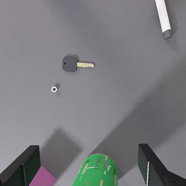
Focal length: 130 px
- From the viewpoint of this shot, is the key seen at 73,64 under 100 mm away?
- Nope
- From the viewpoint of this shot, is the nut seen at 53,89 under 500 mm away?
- Yep
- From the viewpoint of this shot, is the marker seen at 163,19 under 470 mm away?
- Yep
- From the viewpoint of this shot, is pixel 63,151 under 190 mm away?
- Nope
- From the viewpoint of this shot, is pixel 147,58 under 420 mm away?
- Yep
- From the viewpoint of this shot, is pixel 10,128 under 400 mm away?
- Yep
